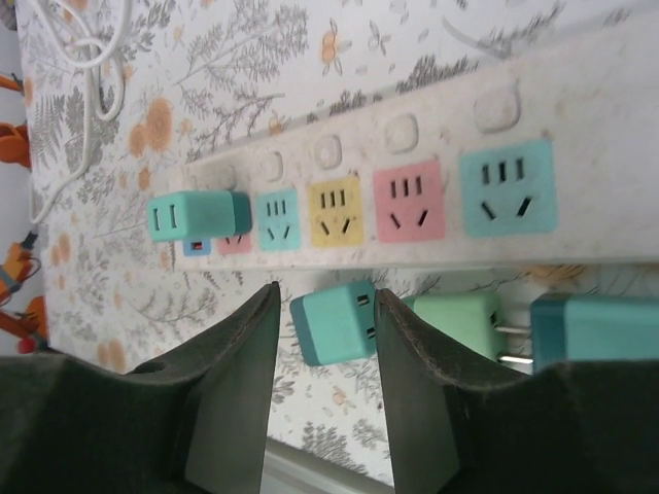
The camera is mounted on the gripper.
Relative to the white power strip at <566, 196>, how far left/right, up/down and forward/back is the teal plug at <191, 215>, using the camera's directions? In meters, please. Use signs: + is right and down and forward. [-0.157, +0.002, +0.073]
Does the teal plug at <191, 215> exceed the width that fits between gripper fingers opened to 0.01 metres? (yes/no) Yes
